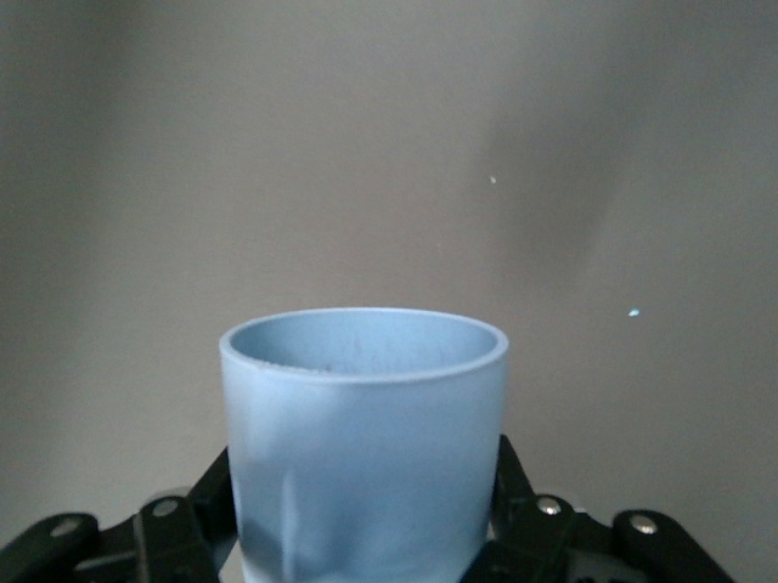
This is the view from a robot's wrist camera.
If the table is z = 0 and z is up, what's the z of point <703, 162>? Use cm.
0.0 cm

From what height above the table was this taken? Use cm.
37.1 cm

